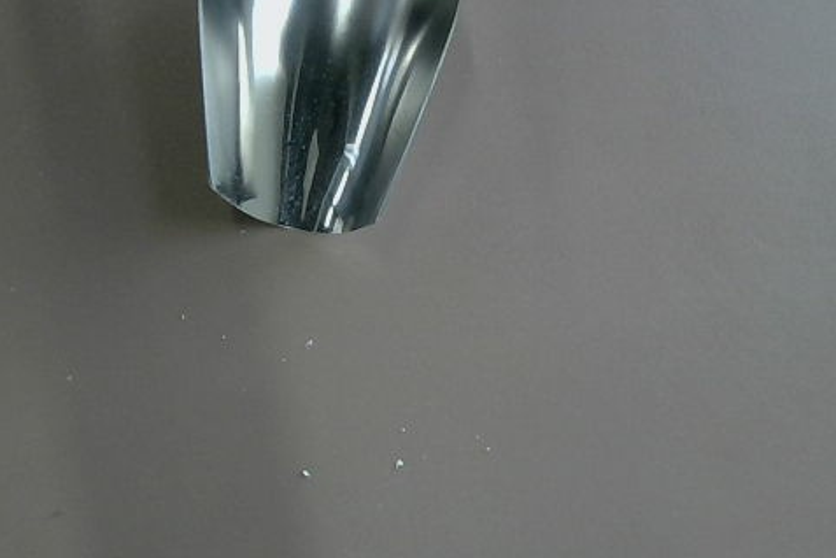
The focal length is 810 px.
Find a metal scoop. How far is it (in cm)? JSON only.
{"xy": [325, 50], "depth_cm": 31.2}
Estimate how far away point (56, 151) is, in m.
0.336
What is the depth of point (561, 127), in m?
0.338
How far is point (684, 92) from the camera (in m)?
0.338
